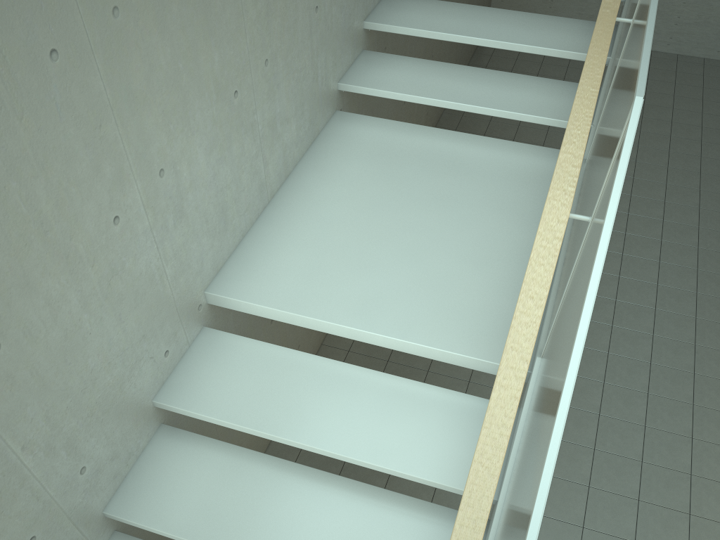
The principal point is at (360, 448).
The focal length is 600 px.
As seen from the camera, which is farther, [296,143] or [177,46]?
[296,143]

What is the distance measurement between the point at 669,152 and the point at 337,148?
471 cm

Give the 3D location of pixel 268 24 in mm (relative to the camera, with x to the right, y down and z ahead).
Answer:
(-406, -1891, 2660)

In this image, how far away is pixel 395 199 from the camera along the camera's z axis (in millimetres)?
3172

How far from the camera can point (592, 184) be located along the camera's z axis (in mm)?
2354

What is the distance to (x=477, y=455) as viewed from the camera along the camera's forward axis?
1.60 meters

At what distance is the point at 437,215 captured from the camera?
3094 millimetres

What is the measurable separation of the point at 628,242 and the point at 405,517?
4.40 meters

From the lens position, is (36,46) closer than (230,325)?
Yes

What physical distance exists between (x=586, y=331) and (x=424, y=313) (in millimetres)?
1333

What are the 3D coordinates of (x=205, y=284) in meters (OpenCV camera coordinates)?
(-0.71, -0.76, 2.75)

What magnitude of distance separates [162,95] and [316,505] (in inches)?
63.3

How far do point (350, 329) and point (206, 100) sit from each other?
1.06m

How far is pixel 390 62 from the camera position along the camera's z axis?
12.3 feet

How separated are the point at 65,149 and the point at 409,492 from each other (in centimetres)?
278

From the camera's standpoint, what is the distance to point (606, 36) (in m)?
2.49

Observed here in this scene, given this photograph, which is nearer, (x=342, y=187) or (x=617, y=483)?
(x=342, y=187)

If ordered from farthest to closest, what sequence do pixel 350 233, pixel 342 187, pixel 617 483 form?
pixel 617 483
pixel 342 187
pixel 350 233

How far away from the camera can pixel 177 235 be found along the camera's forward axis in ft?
7.96

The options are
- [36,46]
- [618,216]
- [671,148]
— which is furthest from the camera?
[671,148]

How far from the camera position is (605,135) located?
7.96ft

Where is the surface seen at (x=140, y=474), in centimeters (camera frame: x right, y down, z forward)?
(-94, 11, 255)

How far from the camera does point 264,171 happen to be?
3010 mm
